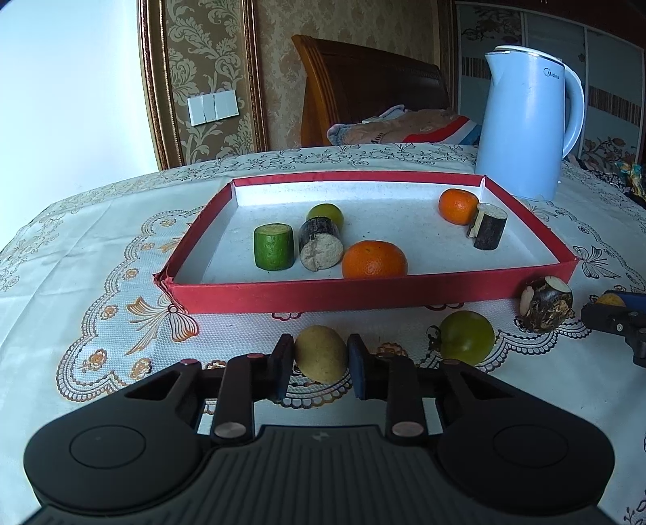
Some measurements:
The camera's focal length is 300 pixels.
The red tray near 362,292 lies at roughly 19cm from the camera.
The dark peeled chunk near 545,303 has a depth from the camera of 15cm.
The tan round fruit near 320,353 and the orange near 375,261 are 8cm apart.
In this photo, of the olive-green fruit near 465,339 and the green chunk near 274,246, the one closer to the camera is the olive-green fruit.
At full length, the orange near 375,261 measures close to 4cm.
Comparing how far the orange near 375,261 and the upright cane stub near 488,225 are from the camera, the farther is the upright cane stub.
